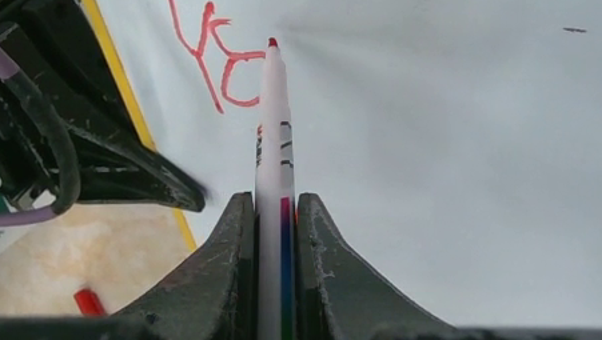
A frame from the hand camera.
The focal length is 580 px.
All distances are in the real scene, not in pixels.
(1) So how far is the spot at pixel 314,288 from the spot at pixel 521,7?
Solution: ~118 millimeters.
(2) In this picture, how far from the camera is the spot at pixel 326,143?
Solution: ~229 millimeters.
(3) Is the gap between the camera and the spot at pixel 445,156 smaller than 300 millimeters?
Solution: Yes.
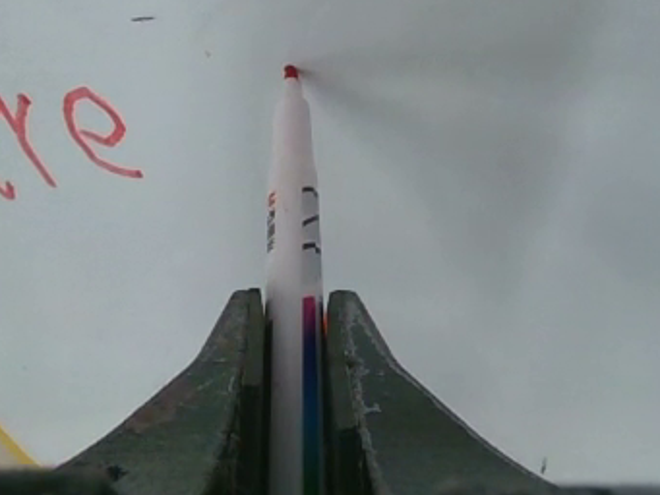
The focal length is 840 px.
(4) So how far is the spot at pixel 30,35 from the spot at pixel 225,362?
Solution: ~139 millimeters.
(5) In this picture, how far from the camera is the spot at pixel 560,66?
Solution: ~185 millimeters.
(6) Is the gap between the camera and the spot at pixel 225,362 smaller than 50 millimeters?
Solution: No.
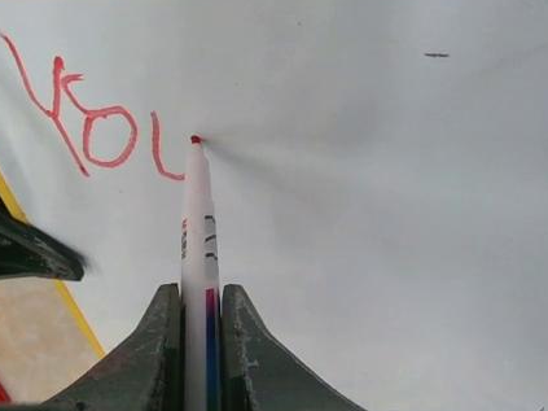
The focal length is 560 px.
(7) So how far is the spot at pixel 7,14 from the spot at pixel 298,219?
Solution: ~123 millimeters.
(8) In this picture, how far from the camera is the spot at pixel 298,219?
Solution: ~216 millimeters.
(9) Is the gap between the camera and the spot at pixel 442,123 smaller than 140 millimeters?
Solution: No.
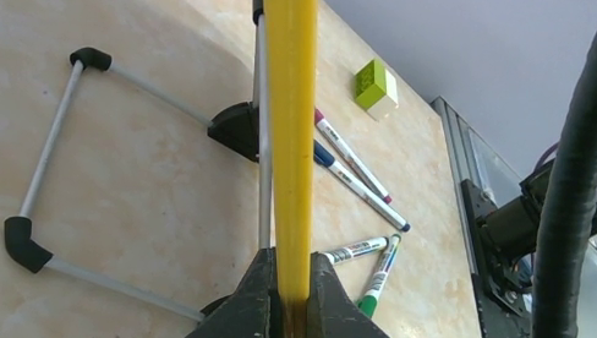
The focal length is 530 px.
(10) So how far is the spot at pixel 228,246 from the spot at pixel 371,222?
Solution: ~182 millimeters.
(11) In this picture, how far from the camera is the spot at pixel 453,300?
Solution: ~490 millimeters.
(12) Is the gap between the camera and the spot at pixel 10,135 smaller than 400 millimeters?
Solution: Yes.
